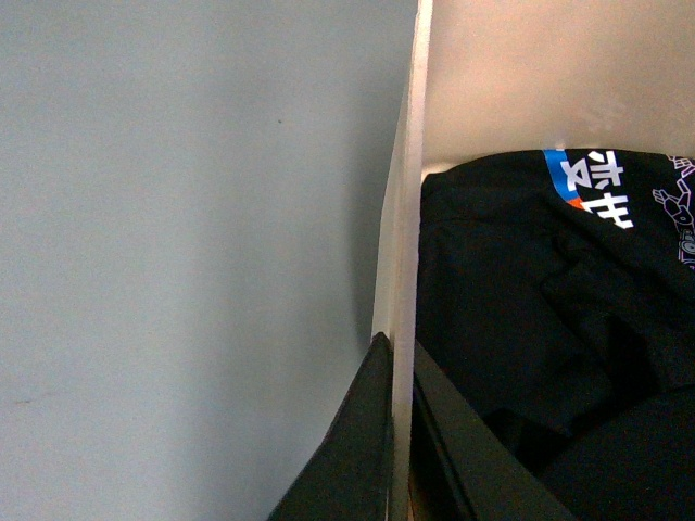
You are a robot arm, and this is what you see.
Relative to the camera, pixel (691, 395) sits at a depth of 25.3 cm.
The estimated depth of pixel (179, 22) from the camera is 44.1 cm.
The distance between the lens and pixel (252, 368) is 36.4 cm.
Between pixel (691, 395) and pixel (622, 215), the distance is 11.8 cm.
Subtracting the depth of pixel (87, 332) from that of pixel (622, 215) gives -8.8 cm.
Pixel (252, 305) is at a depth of 37.6 cm.
